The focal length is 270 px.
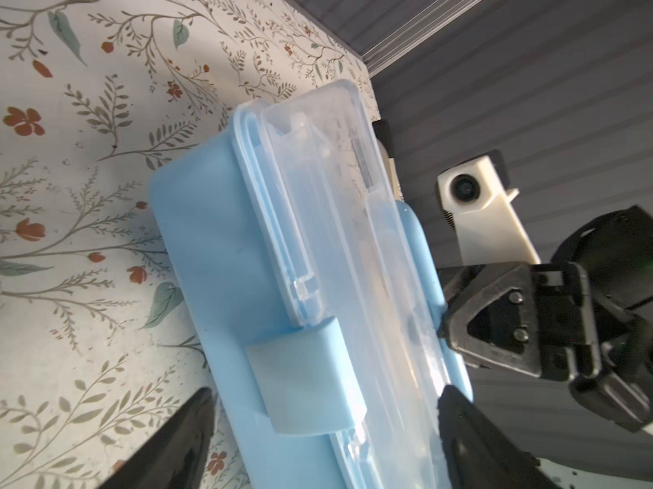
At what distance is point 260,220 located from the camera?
0.109 m

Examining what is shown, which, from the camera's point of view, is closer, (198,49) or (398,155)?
(198,49)

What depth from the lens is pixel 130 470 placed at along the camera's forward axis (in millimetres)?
61

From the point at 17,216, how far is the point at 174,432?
0.521ft

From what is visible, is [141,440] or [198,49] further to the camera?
[198,49]

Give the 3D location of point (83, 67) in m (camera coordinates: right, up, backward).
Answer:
(-0.166, 0.113, -0.187)

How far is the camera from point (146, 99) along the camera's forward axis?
21.7 centimetres

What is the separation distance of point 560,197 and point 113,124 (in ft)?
2.315

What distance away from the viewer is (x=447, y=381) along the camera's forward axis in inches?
5.61

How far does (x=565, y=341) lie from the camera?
168mm

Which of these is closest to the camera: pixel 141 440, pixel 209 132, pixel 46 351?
pixel 46 351

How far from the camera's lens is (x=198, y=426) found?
0.083 meters

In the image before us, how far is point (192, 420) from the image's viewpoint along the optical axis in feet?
0.258

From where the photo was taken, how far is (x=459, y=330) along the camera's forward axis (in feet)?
0.485

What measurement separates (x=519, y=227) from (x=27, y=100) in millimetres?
321

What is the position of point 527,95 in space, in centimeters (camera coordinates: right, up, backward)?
(40.0, 27.8, -54.8)

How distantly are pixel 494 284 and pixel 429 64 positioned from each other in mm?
642

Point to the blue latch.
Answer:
[302, 377]
